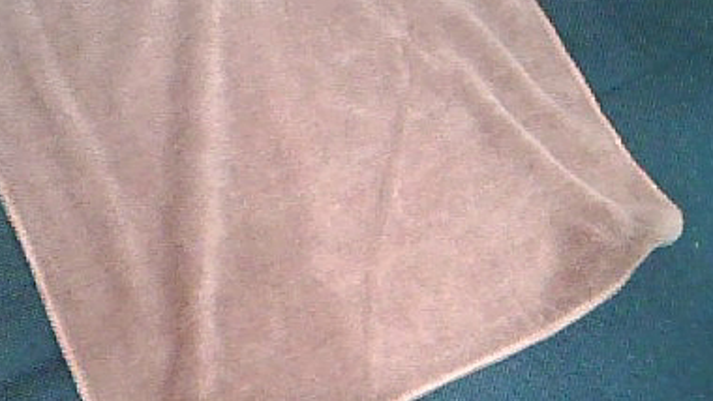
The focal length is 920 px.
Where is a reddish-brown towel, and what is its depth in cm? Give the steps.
Position in the image: (312, 171)
Opposite edges: (26, 250), (542, 11)
Size in the image = √((542 − 26)² + (250 − 11)²) = 569 px
Real size ≈ 32.7 cm
Depth = focal length × real size / size in the image = 920 × 32.7 / 569 = 52.9 cm
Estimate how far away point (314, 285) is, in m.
0.495
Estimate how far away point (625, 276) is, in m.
0.509
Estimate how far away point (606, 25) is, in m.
0.546
